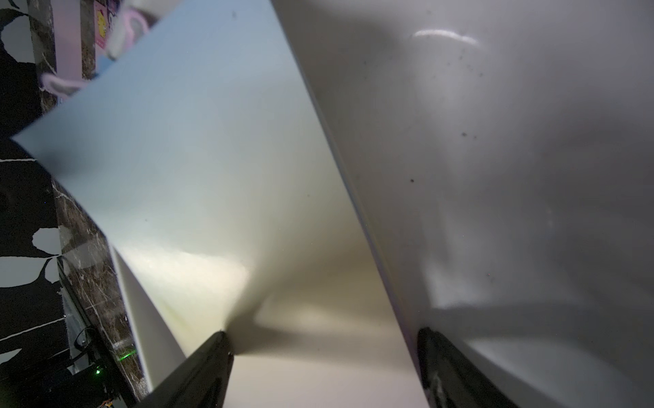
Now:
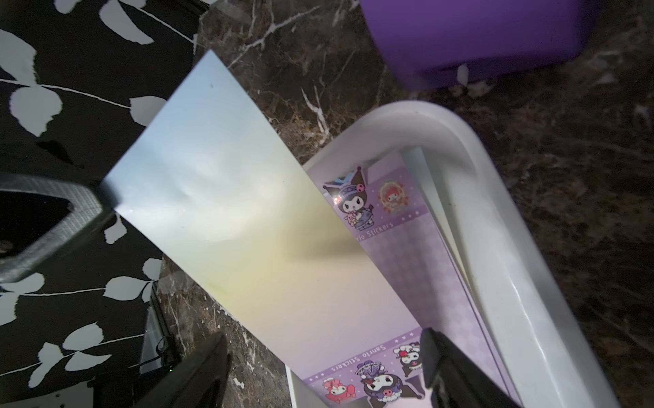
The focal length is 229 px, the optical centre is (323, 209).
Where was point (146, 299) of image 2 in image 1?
[53, 279]
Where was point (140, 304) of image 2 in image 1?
[46, 285]
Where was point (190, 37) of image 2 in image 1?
out of view
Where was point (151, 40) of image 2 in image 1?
out of view
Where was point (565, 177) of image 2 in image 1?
out of view
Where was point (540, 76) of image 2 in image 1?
out of view
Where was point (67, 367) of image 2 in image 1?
out of view
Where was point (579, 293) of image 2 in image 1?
out of view
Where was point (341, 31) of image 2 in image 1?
out of view
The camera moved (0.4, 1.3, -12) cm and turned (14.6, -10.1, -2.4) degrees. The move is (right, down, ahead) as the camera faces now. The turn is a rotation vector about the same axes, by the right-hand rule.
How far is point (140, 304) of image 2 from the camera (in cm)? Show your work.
Same point in image 1: (46, 285)
Lens distortion: small
Without the rotation = (46, 285) rotated by (-14.6, 10.1, 2.4) degrees = (103, 325)
Shift in x = 103 - 140 = -37 px
Pixels from centre = 103 - 323 = -220 px
Depth = (focal length × move right - pixels from centre × move ahead) / shift = (229 × 0.4 - (-220) × (-12)) / (-37) = (91.6 - 2640) / (-37) = -2548.4 / (-37) = 68.9 cm
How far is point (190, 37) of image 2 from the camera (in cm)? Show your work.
Same point in image 1: out of view, so can't triangulate
Depth by eye ≈ 59.2 cm
